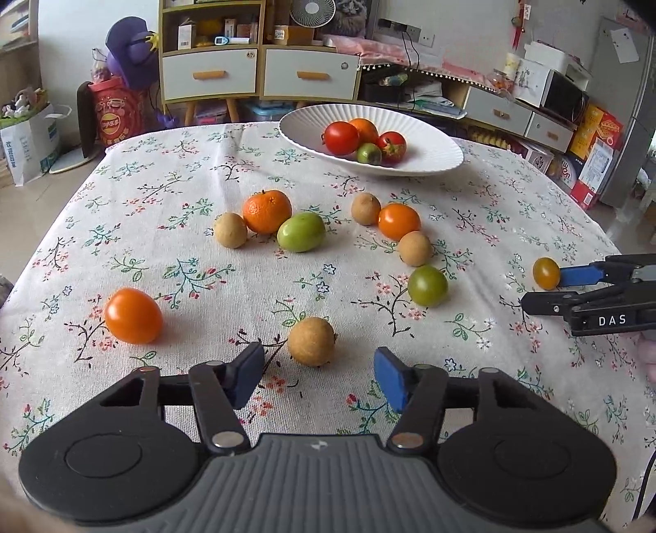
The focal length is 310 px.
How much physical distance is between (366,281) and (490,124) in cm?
151.7

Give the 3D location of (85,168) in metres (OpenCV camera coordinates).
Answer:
(-0.977, -0.469, 0.939)

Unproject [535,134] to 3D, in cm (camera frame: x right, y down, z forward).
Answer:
(123.5, -83.6, 126.9)

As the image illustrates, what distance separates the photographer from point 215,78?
912 mm

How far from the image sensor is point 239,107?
108.6 cm

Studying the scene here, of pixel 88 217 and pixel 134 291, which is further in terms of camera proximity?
pixel 88 217

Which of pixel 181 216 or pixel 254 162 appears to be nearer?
pixel 181 216

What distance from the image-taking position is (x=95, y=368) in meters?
0.14

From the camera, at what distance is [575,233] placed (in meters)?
0.32

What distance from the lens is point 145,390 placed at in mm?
78

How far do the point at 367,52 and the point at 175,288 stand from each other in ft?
3.92

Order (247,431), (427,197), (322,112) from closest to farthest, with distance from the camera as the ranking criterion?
(247,431) < (427,197) < (322,112)

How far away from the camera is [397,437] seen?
0.06m

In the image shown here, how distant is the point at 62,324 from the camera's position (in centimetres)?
15.4

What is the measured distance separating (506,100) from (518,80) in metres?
0.33

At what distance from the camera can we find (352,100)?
1093 mm

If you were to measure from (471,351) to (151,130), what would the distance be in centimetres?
144.6

